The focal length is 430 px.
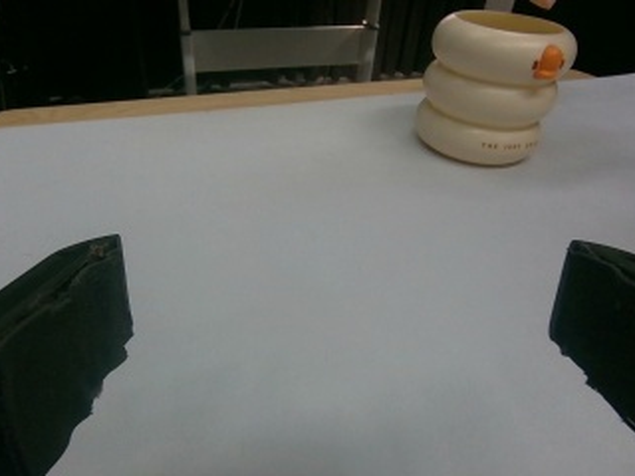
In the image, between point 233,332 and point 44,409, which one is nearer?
point 44,409

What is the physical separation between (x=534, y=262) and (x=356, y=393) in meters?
0.15

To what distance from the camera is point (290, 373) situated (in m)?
0.18

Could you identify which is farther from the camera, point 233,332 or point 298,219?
point 298,219

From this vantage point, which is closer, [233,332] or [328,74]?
[233,332]

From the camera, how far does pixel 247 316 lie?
0.21 m

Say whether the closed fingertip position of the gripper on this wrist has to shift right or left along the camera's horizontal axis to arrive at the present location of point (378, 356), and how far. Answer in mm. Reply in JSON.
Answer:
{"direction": "right", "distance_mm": 22}

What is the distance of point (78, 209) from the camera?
10.35 inches

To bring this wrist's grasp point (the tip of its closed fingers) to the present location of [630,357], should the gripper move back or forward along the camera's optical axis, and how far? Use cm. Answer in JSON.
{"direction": "back", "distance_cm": 4.0}

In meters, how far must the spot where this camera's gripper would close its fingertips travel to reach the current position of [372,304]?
0.11

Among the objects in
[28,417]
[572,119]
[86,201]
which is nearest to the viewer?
[28,417]

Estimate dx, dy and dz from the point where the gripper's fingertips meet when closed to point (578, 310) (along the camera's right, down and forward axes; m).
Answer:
(0.045, 0.006, -0.029)

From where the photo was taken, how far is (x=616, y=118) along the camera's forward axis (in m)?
0.46

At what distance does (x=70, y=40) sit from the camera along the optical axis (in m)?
1.49

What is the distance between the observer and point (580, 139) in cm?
41.0

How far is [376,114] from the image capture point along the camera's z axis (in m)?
0.42

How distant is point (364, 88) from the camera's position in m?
0.54

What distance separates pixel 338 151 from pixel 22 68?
1612mm

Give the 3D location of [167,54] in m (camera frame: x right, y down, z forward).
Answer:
(-0.576, -0.705, 1.626)

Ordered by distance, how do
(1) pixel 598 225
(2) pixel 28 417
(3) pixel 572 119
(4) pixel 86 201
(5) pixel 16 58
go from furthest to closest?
(5) pixel 16 58
(3) pixel 572 119
(1) pixel 598 225
(4) pixel 86 201
(2) pixel 28 417

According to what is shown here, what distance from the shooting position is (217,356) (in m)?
0.19

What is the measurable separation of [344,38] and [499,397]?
1.79 meters

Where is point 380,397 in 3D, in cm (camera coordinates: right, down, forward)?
(2.6, 6.6, 17.9)

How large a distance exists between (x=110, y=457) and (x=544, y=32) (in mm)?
392

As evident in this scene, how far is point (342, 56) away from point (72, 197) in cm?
171.9

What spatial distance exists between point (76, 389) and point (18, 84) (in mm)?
1698

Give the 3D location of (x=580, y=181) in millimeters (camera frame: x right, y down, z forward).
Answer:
(206, -44, 346)
